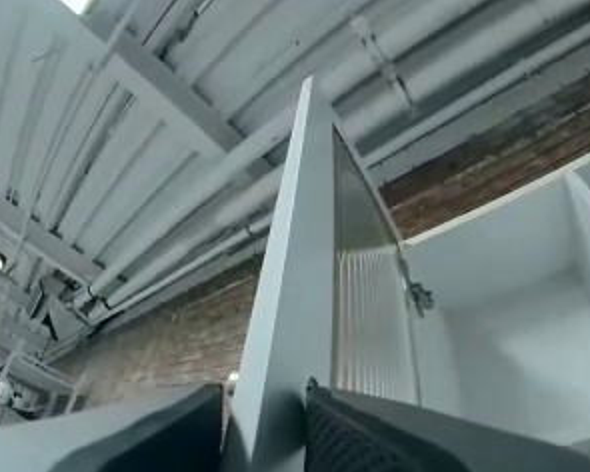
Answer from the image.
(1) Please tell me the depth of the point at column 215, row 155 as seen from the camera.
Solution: approximately 131.0 centimeters
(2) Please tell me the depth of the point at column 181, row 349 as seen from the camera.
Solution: approximately 139.8 centimeters
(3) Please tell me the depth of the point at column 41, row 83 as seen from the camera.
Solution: approximately 130.1 centimeters
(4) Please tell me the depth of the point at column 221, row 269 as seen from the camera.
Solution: approximately 169.6 centimeters
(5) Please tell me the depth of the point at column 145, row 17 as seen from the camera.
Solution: approximately 107.8 centimeters
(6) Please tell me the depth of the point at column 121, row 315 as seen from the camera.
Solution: approximately 257.6 centimeters
